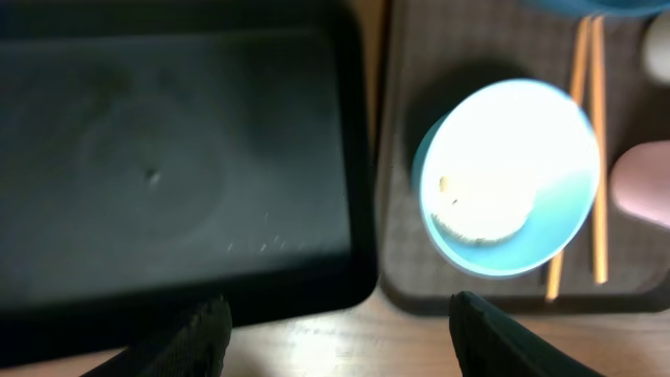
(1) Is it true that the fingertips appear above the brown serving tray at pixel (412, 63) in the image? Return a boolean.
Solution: False.
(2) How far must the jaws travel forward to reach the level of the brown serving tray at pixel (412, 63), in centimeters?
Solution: 17.6 centimeters.
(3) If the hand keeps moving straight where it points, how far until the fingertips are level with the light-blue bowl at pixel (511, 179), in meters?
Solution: 0.157 meters.
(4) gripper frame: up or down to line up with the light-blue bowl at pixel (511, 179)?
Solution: Down.
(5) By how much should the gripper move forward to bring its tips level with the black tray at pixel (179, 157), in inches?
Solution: 5.1 inches.
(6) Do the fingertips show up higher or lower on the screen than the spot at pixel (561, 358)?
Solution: Higher.
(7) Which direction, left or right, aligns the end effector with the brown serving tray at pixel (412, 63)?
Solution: Right.
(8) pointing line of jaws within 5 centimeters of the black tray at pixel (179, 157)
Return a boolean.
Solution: False
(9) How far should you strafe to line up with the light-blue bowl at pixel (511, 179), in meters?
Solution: Right 0.129 meters.
